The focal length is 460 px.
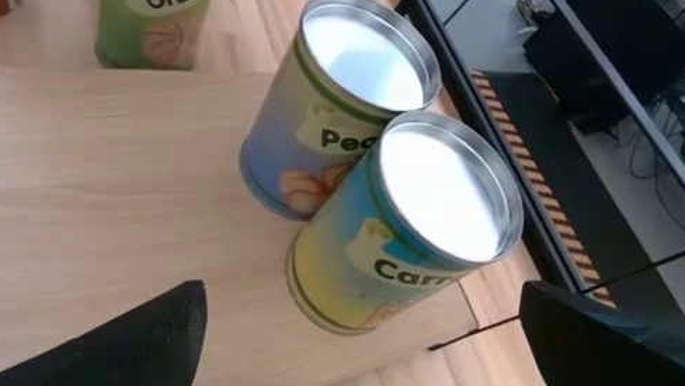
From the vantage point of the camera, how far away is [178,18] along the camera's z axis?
273 mm

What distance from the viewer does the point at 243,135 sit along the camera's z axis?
27.2cm

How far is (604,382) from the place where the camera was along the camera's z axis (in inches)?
3.12

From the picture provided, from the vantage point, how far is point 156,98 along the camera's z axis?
259 mm

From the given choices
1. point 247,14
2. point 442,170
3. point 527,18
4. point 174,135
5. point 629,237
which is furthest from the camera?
point 527,18

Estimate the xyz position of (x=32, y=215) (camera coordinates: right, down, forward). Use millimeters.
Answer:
(-140, 10, 198)

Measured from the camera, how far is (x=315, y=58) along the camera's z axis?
0.597 feet

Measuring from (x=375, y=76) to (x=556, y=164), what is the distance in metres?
2.101

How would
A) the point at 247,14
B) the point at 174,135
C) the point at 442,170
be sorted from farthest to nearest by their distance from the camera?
the point at 247,14 → the point at 174,135 → the point at 442,170

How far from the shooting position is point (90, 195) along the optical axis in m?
0.214

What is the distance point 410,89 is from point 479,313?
207 millimetres

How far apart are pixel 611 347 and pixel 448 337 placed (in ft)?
0.635

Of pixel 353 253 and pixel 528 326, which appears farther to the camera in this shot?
pixel 353 253

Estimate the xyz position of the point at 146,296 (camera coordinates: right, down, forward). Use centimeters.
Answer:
(-8.9, 4.7, 20.1)

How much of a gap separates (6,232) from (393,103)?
175 mm

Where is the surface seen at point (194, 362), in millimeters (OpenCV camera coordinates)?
(-32, 37, 94)

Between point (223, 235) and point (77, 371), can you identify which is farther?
point (223, 235)

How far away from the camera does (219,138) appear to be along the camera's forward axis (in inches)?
10.40

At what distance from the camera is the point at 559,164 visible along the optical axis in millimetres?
2078

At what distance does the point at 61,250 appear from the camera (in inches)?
7.71

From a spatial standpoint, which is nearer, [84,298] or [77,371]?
[77,371]

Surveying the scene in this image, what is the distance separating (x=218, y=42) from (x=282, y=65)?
0.594 feet

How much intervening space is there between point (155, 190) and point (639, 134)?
117.52 inches
